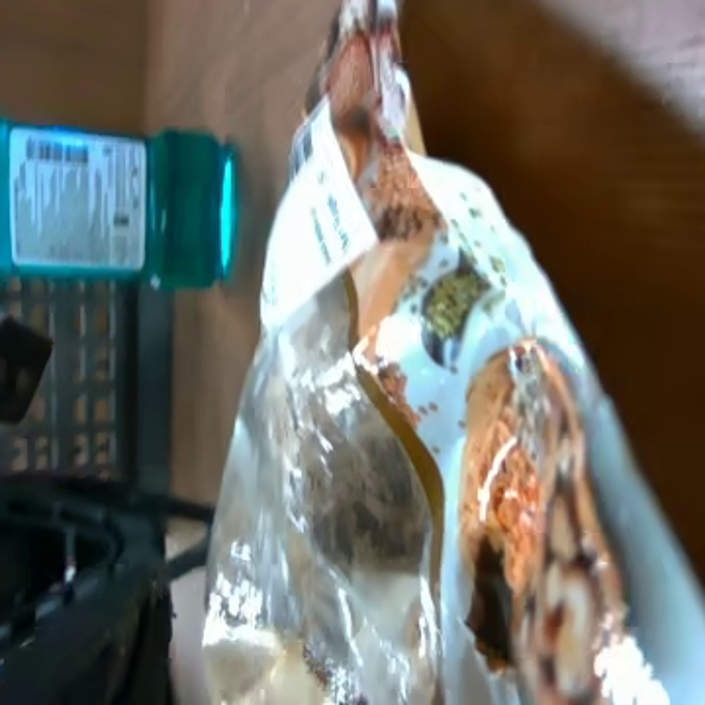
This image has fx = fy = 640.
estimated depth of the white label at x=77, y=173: 10.6 in
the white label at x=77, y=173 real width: 2.1 in
